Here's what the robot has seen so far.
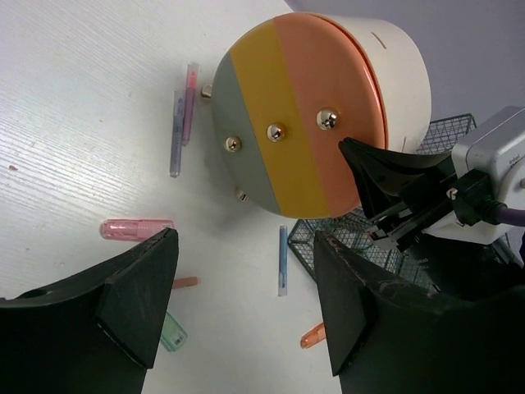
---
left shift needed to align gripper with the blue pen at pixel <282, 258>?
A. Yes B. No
B. No
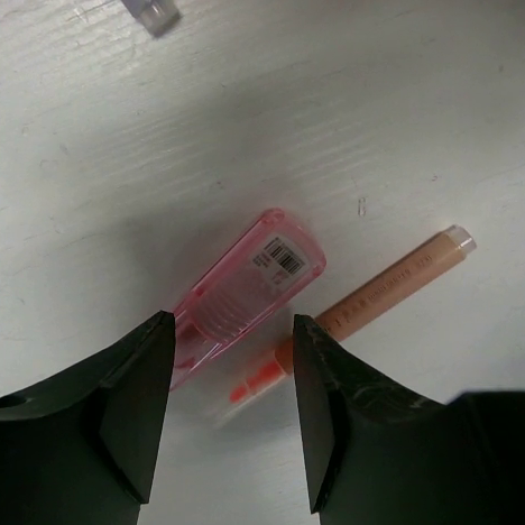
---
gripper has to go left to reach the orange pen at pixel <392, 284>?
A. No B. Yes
A. No
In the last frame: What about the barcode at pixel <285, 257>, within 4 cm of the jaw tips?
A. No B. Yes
B. Yes
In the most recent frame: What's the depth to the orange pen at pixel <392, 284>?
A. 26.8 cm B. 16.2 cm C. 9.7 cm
B. 16.2 cm
